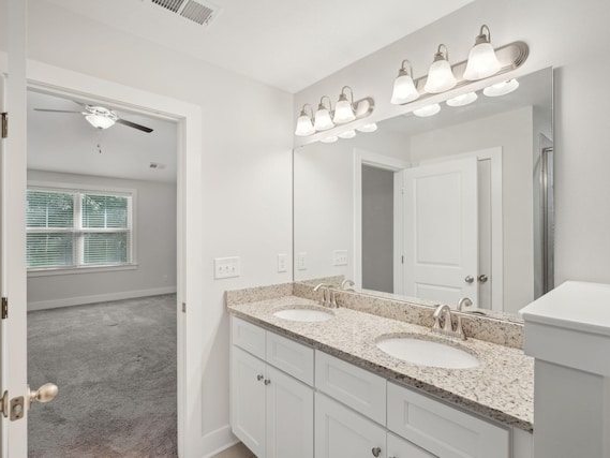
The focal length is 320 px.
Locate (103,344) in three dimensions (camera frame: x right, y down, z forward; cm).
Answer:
(-237, 136, 378)

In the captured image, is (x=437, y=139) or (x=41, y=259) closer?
(x=437, y=139)

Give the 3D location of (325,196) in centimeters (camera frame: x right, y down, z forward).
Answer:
(14, -23, 226)

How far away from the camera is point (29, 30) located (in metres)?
1.40

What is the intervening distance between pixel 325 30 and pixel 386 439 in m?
1.86

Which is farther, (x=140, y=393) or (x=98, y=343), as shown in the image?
(x=98, y=343)

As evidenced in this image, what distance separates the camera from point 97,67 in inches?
61.6

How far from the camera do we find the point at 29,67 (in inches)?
54.2

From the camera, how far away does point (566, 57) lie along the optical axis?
120 centimetres

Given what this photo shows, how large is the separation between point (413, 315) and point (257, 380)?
91cm

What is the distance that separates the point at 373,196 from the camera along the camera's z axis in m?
1.95

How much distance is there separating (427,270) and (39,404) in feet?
9.77

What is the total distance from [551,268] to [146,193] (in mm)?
6835

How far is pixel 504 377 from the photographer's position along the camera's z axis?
41.1 inches

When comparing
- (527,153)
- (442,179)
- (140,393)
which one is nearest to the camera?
(527,153)

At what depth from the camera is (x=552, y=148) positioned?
1.23 meters

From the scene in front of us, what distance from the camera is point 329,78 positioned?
213 centimetres

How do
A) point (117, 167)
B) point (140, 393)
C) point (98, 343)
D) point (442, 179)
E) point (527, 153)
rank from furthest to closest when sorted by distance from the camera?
point (117, 167) > point (98, 343) > point (140, 393) > point (442, 179) > point (527, 153)

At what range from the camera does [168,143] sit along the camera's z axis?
4.37m

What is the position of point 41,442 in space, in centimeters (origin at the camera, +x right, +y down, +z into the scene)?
(-164, 133, 200)

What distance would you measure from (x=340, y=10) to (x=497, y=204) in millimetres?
1149

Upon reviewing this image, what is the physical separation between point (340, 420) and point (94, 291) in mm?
6203

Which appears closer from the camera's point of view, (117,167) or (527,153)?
(527,153)
